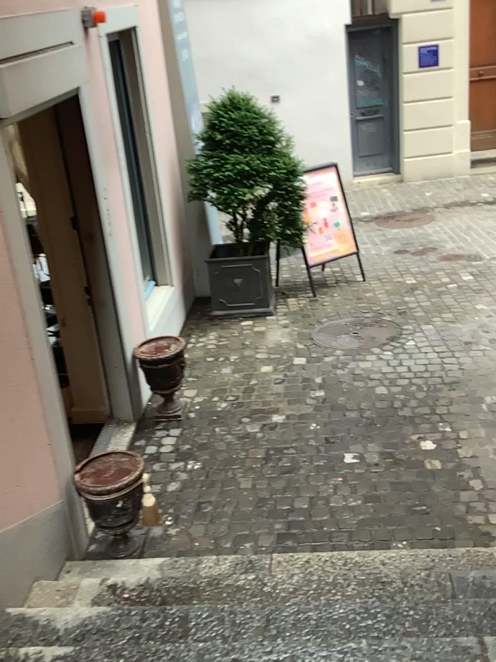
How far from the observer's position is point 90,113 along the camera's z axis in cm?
464

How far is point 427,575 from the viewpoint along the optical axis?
331cm

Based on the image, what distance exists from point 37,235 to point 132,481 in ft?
5.48

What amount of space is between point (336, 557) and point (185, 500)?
1.14m

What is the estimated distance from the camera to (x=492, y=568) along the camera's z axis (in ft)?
11.1

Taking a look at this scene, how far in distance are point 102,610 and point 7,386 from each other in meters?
0.96

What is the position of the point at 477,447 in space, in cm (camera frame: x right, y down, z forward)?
(134, 68, 470)

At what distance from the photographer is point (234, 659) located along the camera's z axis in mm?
2534

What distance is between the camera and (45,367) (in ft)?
12.2

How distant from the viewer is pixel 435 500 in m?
4.19

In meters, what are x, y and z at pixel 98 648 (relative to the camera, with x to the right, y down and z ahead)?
(-0.49, 1.04, 2.69)

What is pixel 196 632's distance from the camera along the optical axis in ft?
9.10

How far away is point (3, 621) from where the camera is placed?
3.07 metres

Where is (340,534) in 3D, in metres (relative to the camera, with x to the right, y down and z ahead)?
(0.46, 1.00, 3.98)

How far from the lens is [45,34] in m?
3.80
